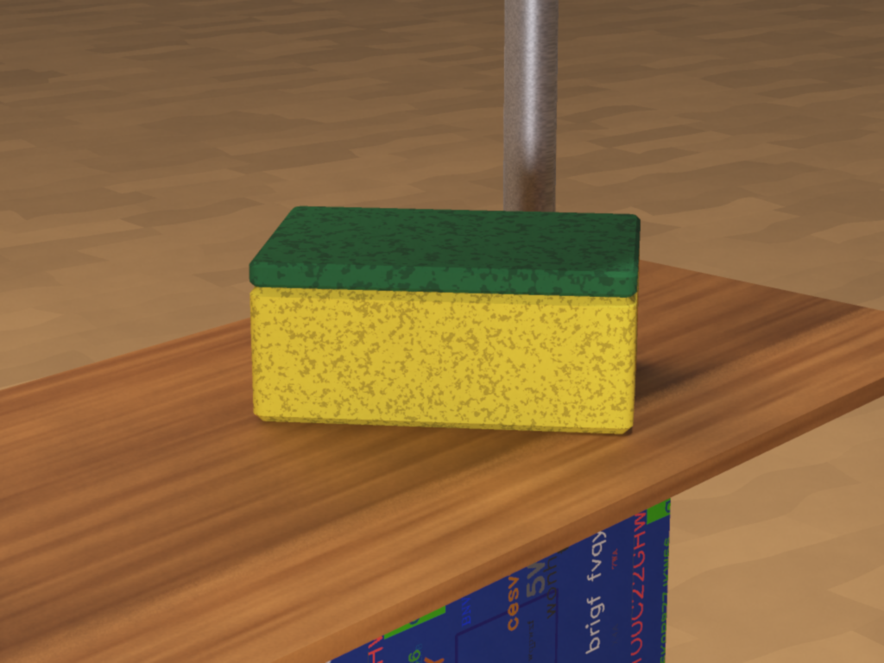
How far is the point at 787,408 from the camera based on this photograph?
1.560 ft

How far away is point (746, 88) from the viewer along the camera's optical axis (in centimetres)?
230.6

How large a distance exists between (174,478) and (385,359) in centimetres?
5.8

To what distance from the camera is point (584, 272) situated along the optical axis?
1.467 ft

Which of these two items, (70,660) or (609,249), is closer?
(70,660)

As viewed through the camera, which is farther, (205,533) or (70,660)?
(205,533)

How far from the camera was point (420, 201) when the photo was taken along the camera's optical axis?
5.771 feet

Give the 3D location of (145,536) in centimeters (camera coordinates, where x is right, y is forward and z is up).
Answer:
(-6.0, 40.1, -4.2)

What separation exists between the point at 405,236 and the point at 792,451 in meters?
0.711

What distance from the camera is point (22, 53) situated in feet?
8.418

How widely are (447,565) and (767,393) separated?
0.131m

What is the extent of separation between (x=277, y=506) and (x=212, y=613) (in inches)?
2.09

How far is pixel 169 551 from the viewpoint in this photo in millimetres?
394

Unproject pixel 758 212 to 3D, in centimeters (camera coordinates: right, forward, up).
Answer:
(27.5, 171.6, 10.3)

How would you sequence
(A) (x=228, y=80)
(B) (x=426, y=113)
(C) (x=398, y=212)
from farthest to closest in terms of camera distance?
(A) (x=228, y=80), (B) (x=426, y=113), (C) (x=398, y=212)

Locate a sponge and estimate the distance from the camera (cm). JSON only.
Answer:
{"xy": [447, 318], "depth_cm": 45.3}

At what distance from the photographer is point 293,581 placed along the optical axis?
0.380m

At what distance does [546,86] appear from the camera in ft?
2.021
